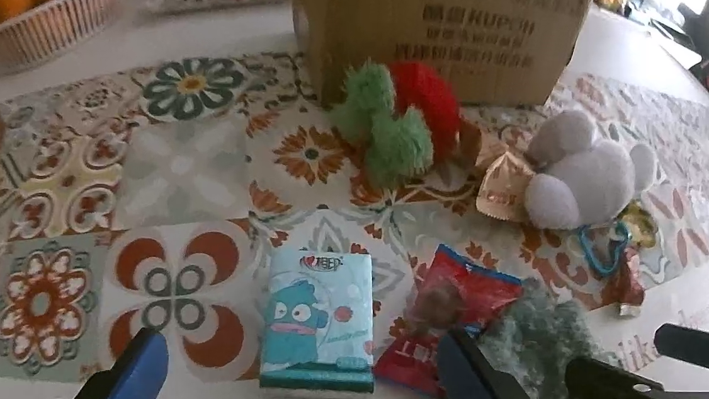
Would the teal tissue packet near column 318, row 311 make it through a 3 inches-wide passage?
Yes.
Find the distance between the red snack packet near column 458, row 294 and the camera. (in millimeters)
188 millimeters.
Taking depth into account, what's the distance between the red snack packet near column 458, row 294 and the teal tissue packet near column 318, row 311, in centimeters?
7.4 centimeters.
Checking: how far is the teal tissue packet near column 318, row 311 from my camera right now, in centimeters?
17.9 centimeters.
